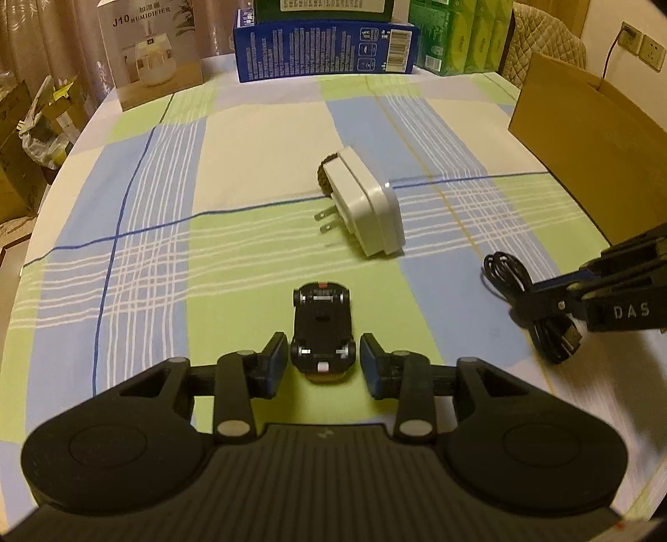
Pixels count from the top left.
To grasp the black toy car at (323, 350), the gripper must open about 3 centimeters.
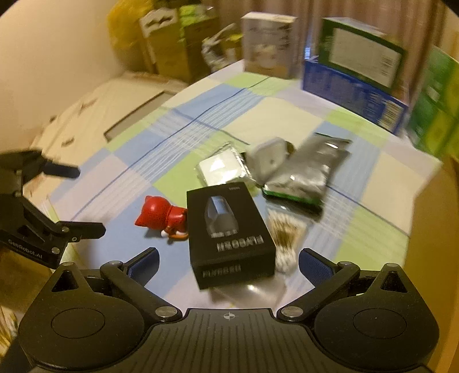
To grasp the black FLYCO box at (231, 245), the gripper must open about 8 centimeters.
